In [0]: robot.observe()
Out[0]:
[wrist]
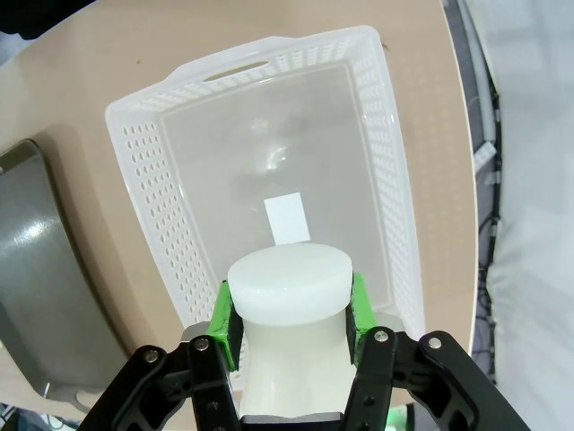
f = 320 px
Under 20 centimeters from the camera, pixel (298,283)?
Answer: Yes.
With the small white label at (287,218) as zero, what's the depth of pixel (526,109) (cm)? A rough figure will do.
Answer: From the camera, pixel (526,109) is more distant than the small white label at (287,218) by 53 centimeters.
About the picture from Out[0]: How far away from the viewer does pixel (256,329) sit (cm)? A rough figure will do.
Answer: Pixel (256,329) lies at roughly 13 centimeters from the camera.
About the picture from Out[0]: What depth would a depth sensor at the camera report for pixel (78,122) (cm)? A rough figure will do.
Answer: Pixel (78,122) appears at a camera distance of 29 centimeters.
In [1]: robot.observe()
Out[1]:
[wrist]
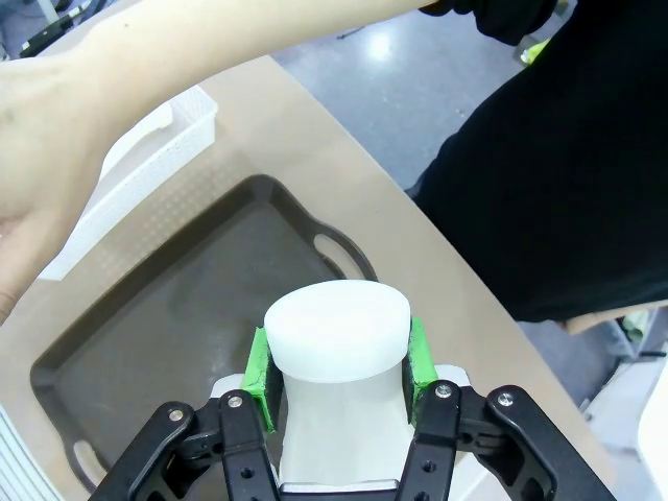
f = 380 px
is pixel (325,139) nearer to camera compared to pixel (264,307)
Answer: No.
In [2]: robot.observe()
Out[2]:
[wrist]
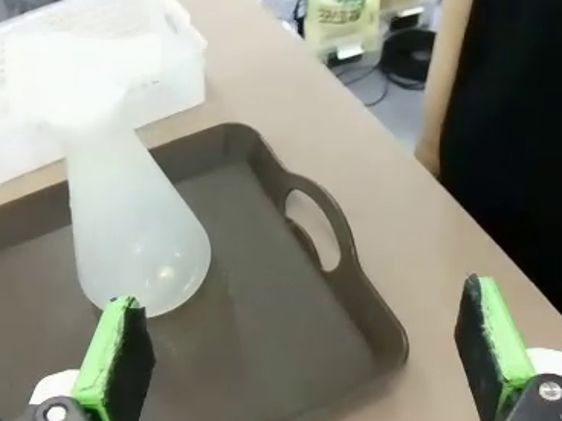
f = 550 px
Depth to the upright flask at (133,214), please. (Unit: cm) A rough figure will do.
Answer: The z-distance from the camera to the upright flask at (133,214) is 35 centimeters.
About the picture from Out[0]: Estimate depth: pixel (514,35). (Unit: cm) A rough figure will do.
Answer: Measured from the camera, pixel (514,35) is 76 centimeters away.
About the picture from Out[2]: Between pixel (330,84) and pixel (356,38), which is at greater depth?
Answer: Comparing pixel (356,38) and pixel (330,84), the more distant object is pixel (356,38).
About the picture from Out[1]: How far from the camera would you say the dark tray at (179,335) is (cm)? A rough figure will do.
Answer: The range from the camera to the dark tray at (179,335) is 39 centimeters.
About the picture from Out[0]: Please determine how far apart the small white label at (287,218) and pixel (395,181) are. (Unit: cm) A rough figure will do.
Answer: The direct distance between the small white label at (287,218) and pixel (395,181) works out to 12 centimeters.
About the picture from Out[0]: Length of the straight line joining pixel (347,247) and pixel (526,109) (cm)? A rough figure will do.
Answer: The distance separating pixel (347,247) and pixel (526,109) is roughly 101 centimeters.
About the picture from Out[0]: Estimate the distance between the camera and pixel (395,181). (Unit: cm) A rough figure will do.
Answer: Judging by eye, pixel (395,181) is 24 centimeters from the camera.
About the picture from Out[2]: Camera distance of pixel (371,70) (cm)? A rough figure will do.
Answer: Pixel (371,70) appears at a camera distance of 214 centimeters.
